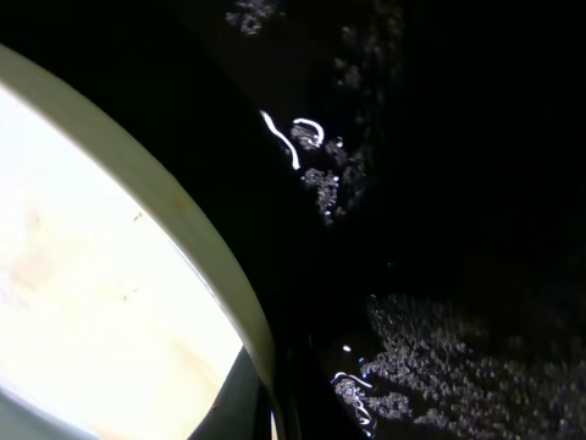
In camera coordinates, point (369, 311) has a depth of 3.6 inches.
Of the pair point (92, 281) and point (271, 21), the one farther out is point (92, 281).
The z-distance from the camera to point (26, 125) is 3.3 inches.
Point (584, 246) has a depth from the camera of 2.8 inches.
